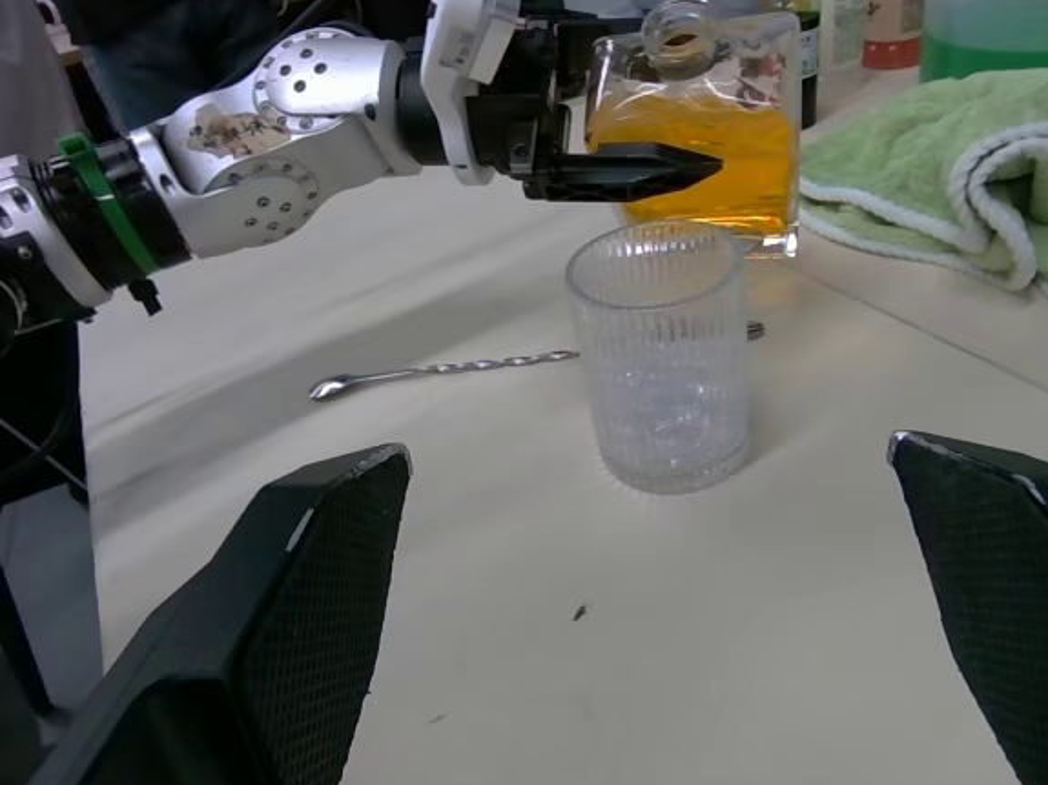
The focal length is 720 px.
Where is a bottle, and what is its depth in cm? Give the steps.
Location: (706, 84)
Opposite edges: (585, 122), (797, 128)
Size in pixels = sqrt((797 - 585)**2 + (128 - 122)**2) = 212 px
Actual size ~ 9.2 cm
Depth = focal length * actual size / size in pixels = 720 * 9.2 / 212 = 31.2 cm
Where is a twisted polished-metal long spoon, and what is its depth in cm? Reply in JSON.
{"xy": [330, 388], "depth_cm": 39.0}
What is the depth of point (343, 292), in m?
0.475
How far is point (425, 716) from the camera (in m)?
0.242
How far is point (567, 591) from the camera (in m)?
0.275
